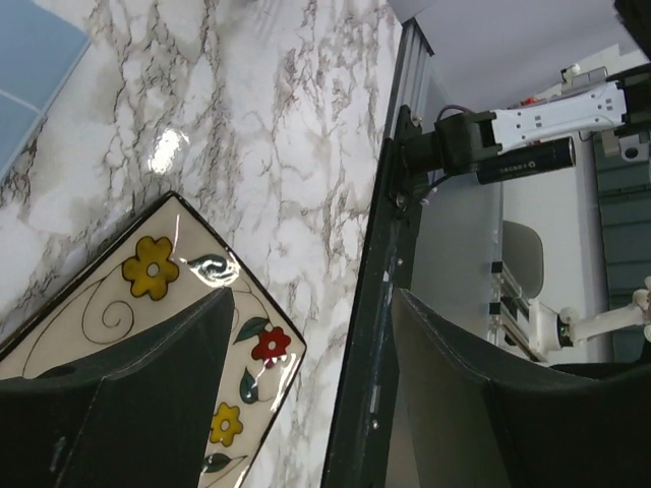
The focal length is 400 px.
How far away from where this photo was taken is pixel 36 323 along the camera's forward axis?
232 millimetres

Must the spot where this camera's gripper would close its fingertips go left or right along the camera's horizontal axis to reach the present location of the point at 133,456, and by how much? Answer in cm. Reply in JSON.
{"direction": "left", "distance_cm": 3.1}

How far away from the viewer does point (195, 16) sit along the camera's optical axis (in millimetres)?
375

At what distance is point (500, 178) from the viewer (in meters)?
0.954

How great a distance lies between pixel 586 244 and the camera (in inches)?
89.72

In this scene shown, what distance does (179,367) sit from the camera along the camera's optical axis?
98mm

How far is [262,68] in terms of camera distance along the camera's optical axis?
1.439 feet

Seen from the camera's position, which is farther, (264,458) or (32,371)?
(264,458)

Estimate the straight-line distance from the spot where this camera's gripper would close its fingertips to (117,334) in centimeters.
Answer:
19.5

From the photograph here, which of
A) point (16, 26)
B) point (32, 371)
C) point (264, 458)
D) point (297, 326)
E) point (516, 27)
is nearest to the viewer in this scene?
point (32, 371)

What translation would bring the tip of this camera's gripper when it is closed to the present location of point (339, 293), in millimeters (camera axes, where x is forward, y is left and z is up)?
(353, -20, -37)

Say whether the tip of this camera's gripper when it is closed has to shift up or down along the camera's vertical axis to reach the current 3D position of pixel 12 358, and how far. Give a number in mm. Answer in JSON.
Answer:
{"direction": "down", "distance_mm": 43}

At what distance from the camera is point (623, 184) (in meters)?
2.308

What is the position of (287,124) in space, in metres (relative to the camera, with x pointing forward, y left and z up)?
(0.460, 0.047, 0.144)

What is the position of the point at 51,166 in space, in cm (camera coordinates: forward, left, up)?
(26.7, 18.7, 5.6)

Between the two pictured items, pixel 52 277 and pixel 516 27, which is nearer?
pixel 52 277

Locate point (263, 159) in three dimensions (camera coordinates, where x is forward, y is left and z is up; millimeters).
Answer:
(424, 68, 96)

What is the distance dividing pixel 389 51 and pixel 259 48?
0.334 m

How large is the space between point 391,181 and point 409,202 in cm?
6.2

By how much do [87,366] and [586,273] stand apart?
261.0 cm

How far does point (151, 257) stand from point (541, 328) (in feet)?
3.654

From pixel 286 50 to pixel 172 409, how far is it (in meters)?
0.469

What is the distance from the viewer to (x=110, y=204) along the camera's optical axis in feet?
0.965

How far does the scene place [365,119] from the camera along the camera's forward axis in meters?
0.600

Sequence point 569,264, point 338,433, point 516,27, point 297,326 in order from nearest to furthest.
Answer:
point 297,326 < point 338,433 < point 516,27 < point 569,264

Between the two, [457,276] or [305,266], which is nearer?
[305,266]

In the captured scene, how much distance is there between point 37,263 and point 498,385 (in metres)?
0.288
